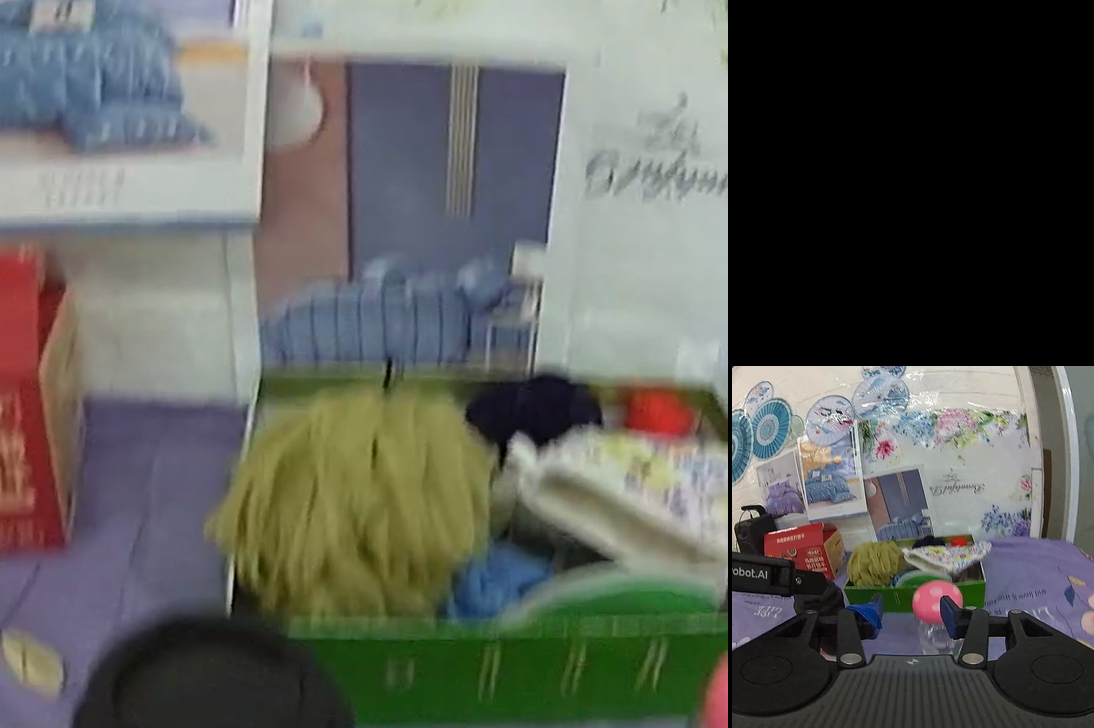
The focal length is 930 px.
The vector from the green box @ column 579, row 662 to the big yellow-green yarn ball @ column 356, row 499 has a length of 12.1 cm.
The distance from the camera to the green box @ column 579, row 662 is 37.5 cm.
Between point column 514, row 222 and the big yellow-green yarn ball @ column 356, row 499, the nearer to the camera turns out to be the big yellow-green yarn ball @ column 356, row 499.
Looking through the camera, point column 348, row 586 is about 36.6 cm away.
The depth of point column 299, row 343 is 59.4 cm.
